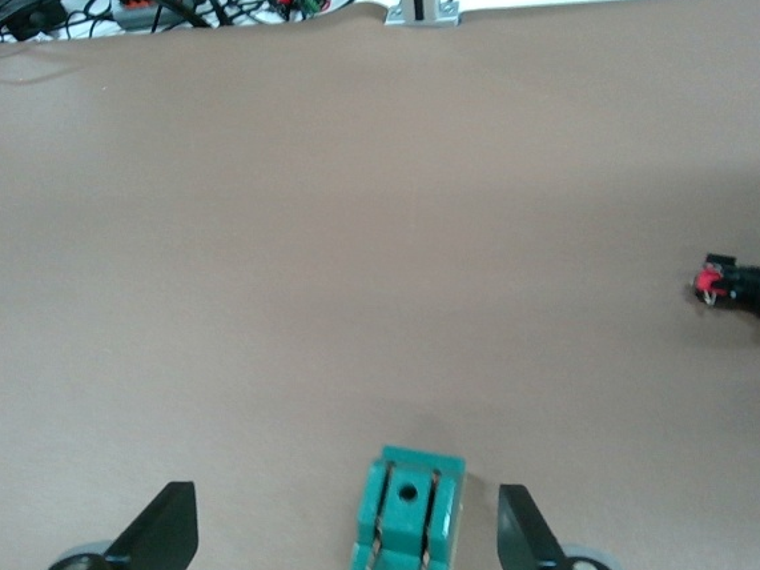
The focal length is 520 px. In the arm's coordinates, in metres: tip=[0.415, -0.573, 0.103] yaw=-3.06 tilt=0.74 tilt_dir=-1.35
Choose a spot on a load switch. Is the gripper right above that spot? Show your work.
Load switch: pixel (402, 553)
Spot straight below the gripper: (380, 565)
Gap right in the picture ≈ 0.009 m
Gap up in the picture ≈ 0.004 m
Picture right, in the arm's axes = (cos(yaw), sin(yaw)) = (cos(-3.06), sin(-3.06)) = (-0.997, -0.082)
Picture up, in the arm's axes = (-sin(yaw), cos(yaw)) = (0.082, -0.997)
Move = gap right × picture right + gap up × picture up = 0.009 × (-0.997, -0.082) + 0.004 × (0.082, -0.997) = (-0.009, -0.005) m
New position = tip + move = (0.415, -0.573) + (-0.009, -0.005) = (0.406, -0.578) m
Length of the move = √((-0.009)² + (-0.005)²) = 0.010 m
Lined up (within 0.02 m)? 0.010 < 0.02, so yes
